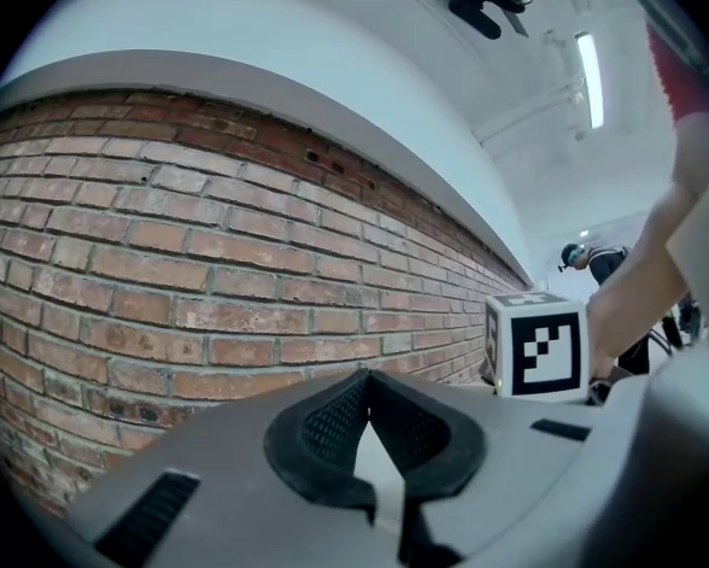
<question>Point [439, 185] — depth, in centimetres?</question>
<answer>56.5 centimetres</answer>
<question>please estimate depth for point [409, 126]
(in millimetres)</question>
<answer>484 millimetres</answer>
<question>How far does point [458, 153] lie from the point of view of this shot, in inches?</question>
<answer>30.0 inches</answer>
